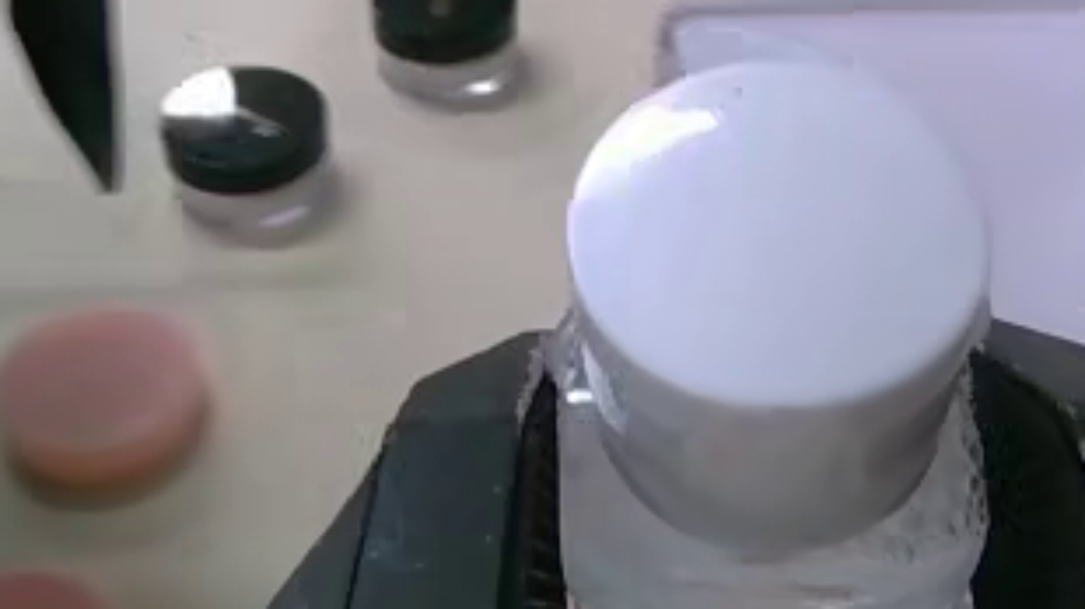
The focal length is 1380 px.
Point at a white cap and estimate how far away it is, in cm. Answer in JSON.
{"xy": [775, 229], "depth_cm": 7.4}
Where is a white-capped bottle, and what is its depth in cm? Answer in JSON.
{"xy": [775, 502], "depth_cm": 7.5}
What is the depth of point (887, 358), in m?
0.07
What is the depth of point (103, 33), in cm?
25.5
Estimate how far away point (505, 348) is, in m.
0.09
